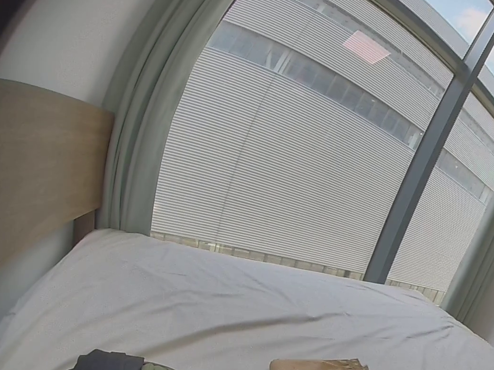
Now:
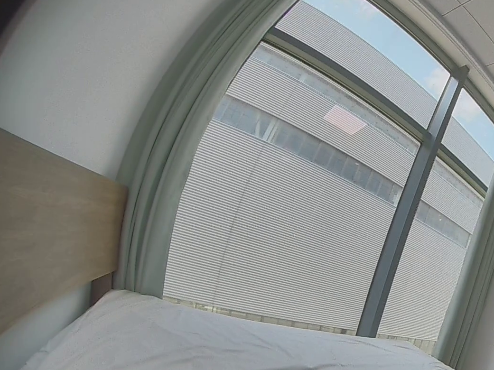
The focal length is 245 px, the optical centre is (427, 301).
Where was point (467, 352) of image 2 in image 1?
[477, 306]
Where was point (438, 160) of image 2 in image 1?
[470, 98]
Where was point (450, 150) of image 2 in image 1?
[486, 88]
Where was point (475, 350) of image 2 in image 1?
[485, 305]
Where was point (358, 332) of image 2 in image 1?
[366, 277]
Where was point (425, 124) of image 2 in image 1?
[461, 55]
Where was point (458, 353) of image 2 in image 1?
[467, 306]
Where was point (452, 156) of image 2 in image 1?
[488, 95]
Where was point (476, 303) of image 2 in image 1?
[493, 259]
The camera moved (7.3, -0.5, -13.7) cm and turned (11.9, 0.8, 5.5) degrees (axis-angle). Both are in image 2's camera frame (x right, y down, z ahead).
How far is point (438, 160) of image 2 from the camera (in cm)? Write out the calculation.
Same point in image 1: (470, 98)
Lens distortion: too large to triangulate
Estimated depth ≈ 193.4 cm
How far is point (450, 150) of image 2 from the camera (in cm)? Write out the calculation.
Same point in image 1: (486, 88)
Lens distortion: too large to triangulate
Estimated depth ≈ 199.5 cm
